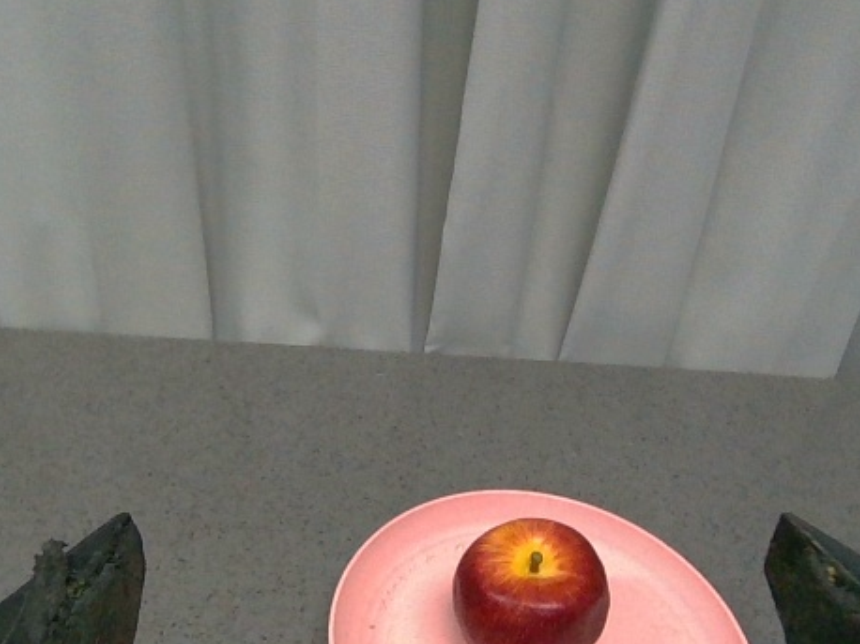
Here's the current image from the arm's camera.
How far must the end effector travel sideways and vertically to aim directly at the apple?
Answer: The end effector points straight at the apple after shifting 2.6 inches to the right and 7.7 inches down.
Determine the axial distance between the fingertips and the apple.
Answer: The gripper's remaining advance to be level with the apple is 7.8 inches.
